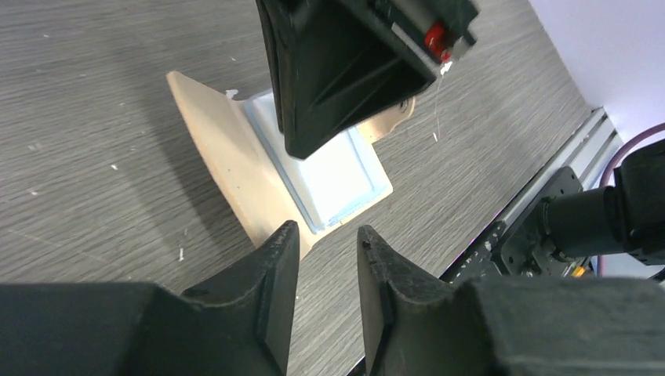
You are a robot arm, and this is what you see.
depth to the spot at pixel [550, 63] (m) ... 0.481
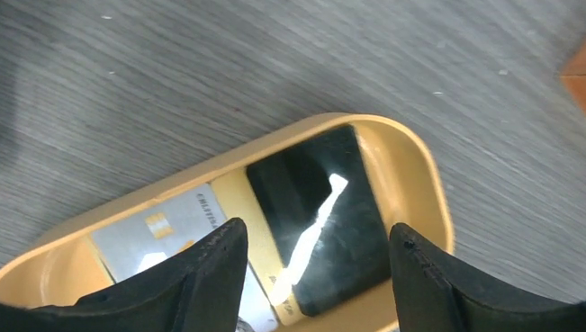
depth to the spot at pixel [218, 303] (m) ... 0.107
